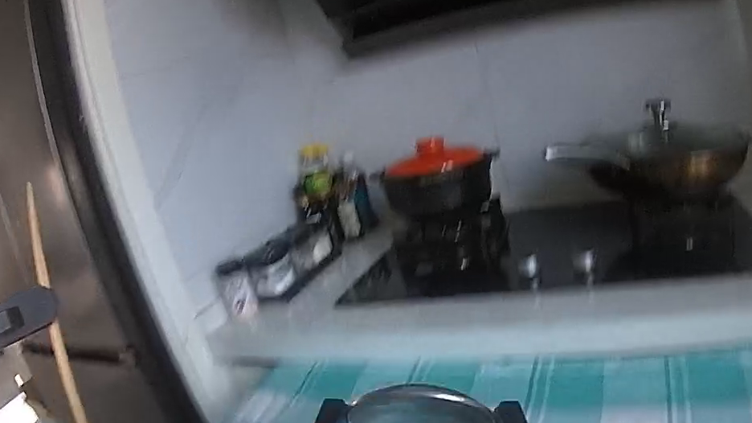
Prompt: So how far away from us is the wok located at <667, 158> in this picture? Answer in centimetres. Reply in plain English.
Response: From the lens, the wok located at <667, 158> is about 65.1 cm away.

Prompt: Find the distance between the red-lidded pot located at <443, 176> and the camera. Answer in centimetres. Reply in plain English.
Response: Looking through the camera, the red-lidded pot located at <443, 176> is about 85.5 cm away.

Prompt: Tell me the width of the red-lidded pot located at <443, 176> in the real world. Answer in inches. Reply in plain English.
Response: The red-lidded pot located at <443, 176> is roughly 7.8 in across.

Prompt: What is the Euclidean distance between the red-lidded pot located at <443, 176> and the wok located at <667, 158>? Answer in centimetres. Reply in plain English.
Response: The distance separating the red-lidded pot located at <443, 176> and the wok located at <667, 158> is roughly 38.3 cm.

